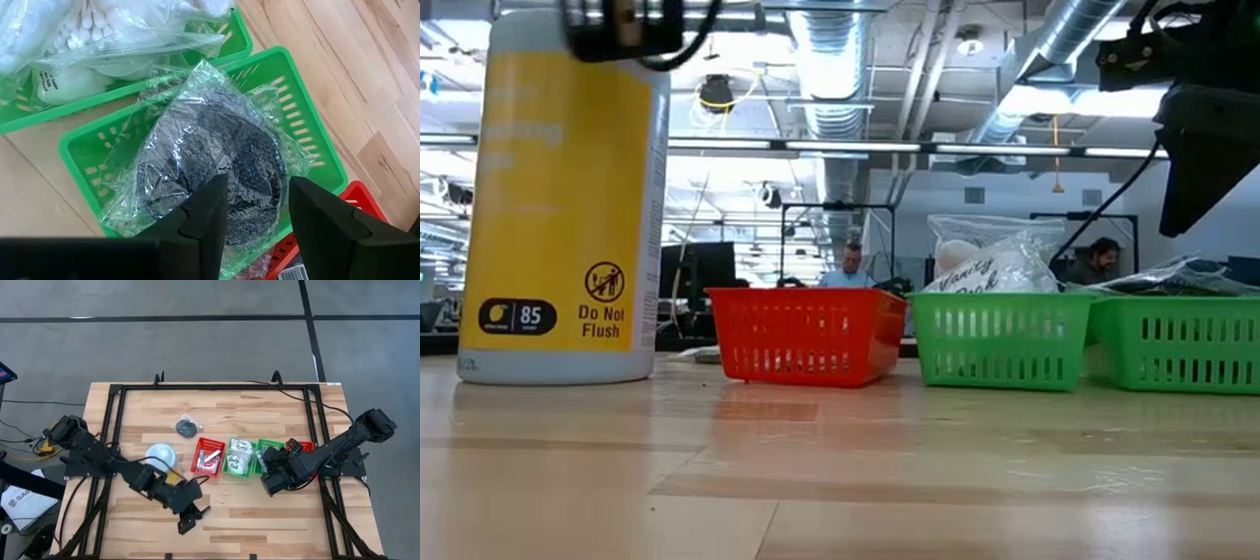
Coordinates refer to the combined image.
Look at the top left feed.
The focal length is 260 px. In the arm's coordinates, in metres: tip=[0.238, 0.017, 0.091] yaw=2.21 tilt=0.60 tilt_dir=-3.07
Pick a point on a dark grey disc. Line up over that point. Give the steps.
Dark grey disc: at (216, 161)
Going straight down, the gripper lands at: (229, 181)
Gap right in the picture ≈ -0.007 m
Gap up in the picture ≈ 0.010 m
Picture right, in the arm's axes = (cos(yaw), sin(yaw)) = (cos(2.21), sin(2.21)) = (-0.597, 0.803)
Picture up, in the arm's axes = (-sin(yaw), cos(yaw)) = (-0.803, -0.597)
Move = gap right · picture right + gap up · picture up = -0.007 · (-0.597, 0.803) + 0.010 · (-0.803, -0.597) = (-0.004, -0.012) m
Target = tip + move = (0.238, 0.017) + (-0.004, -0.012) = (0.234, 0.005) m
Length of the move = √((-0.004)² + (-0.012)²) = 0.013 m
Lined up before moving (within 0.02 m)? 0.013 < 0.02, so yes
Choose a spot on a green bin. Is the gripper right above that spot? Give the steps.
Green bin: at (315, 138)
Going straight down, the gripper lands at: (229, 181)
Gap right in the picture ≈ 0.074 m
Gap up in the picture ≈ 0.031 m
Picture right, in the arm's axes = (cos(yaw), sin(yaw)) = (cos(2.21), sin(2.21)) = (-0.597, 0.803)
Picture up, in the arm's axes = (-sin(yaw), cos(yaw)) = (-0.803, -0.597)
Move = gap right · picture right + gap up · picture up = 0.074 · (-0.597, 0.803) + 0.031 · (-0.803, -0.597) = (-0.069, 0.041) m
Target = tip + move = (0.238, 0.017) + (-0.069, 0.041) = (0.169, 0.058) m
Length of the move = √((-0.069)² + 0.041²) = 0.080 m
Lined up (within 0.02 m)? 0.080 ≥ 0.02, so no
